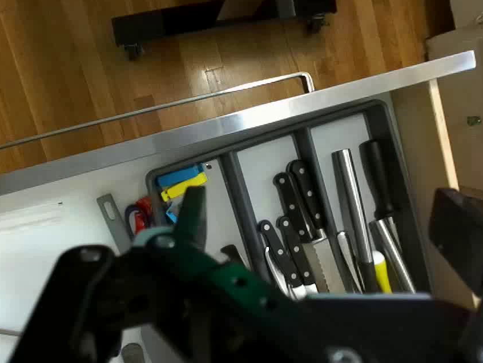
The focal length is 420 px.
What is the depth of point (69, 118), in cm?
116.5
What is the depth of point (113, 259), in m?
0.11
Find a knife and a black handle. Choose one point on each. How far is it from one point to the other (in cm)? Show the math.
Knife: at (283, 222), depth: about 58.2 cm
Black handle: at (372, 155), depth: about 58.2 cm
Gap across the image: about 15.5 cm
Depth gap = 58.2 - 58.2 = 0.0 cm
Total distance = sqrt(gap across the image^2 + depth gap^2) = sqrt(15.5^2 + 0.0^2) = 15.5 cm
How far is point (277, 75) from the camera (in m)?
1.26
